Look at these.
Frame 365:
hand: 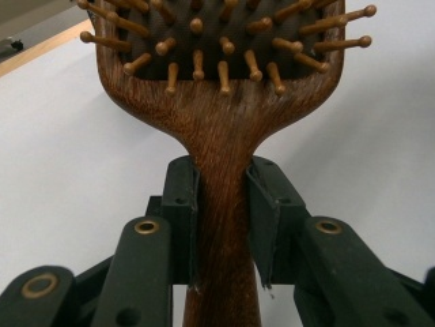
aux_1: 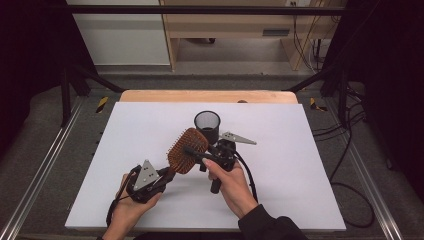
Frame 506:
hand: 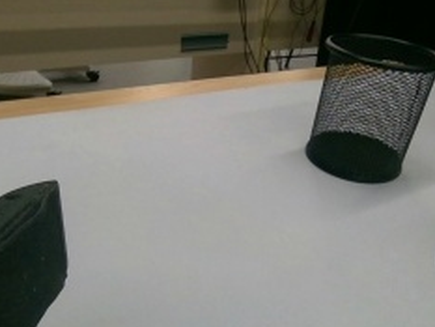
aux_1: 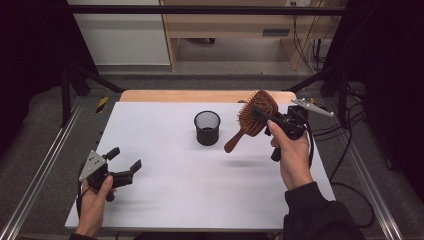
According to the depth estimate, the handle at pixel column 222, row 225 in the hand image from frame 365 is 0.09 m from the camera.
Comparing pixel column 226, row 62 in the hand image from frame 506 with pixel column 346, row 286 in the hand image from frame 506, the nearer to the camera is pixel column 346, row 286 in the hand image from frame 506.
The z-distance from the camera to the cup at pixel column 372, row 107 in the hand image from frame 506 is 0.30 m.
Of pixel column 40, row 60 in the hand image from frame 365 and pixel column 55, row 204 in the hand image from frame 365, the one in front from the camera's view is pixel column 55, row 204 in the hand image from frame 365.
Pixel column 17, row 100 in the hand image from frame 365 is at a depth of 0.30 m.
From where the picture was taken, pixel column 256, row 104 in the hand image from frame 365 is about 0.09 m away.
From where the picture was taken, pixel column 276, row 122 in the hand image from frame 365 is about 0.09 m away.
